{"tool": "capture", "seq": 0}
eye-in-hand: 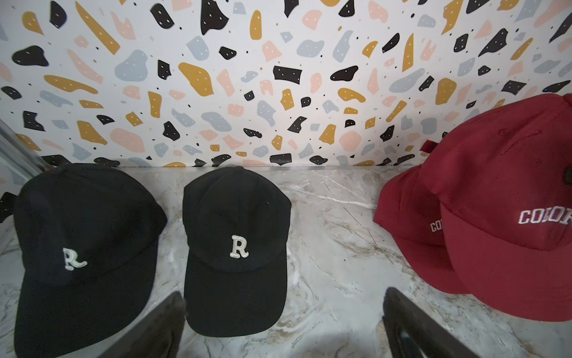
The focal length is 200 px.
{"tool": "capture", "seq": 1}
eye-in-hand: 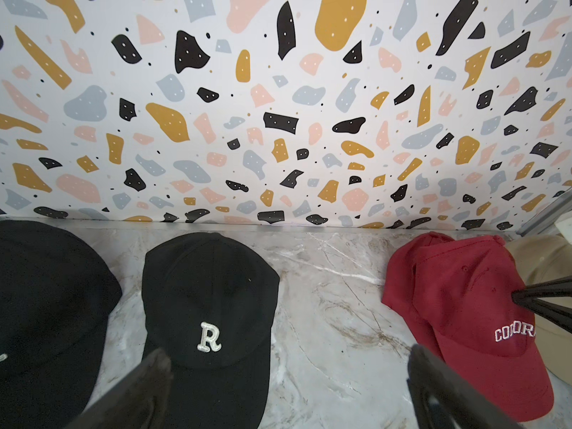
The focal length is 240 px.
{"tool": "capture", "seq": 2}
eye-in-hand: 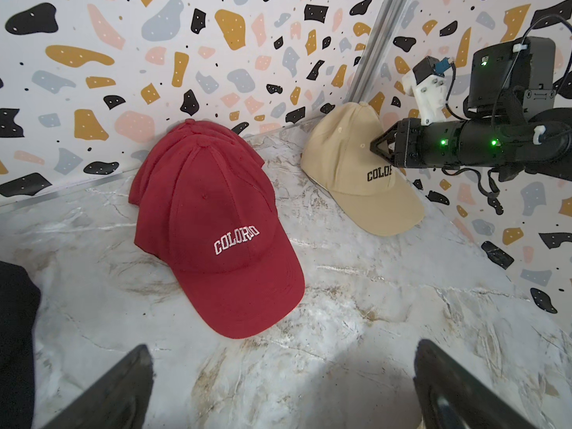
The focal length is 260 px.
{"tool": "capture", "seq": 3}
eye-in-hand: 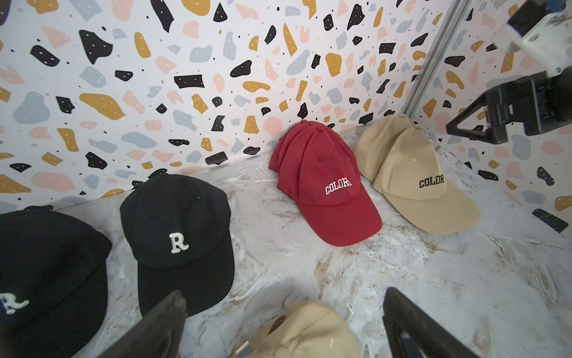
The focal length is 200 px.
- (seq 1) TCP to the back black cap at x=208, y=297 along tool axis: 155 mm.
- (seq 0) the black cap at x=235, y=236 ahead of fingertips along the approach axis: 173 mm.
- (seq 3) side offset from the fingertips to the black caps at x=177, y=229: 174 mm to the left.
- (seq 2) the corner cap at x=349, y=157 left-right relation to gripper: Right.
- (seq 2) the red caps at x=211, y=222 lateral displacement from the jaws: 85 mm to the left.
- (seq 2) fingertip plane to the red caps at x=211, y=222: 213 mm.
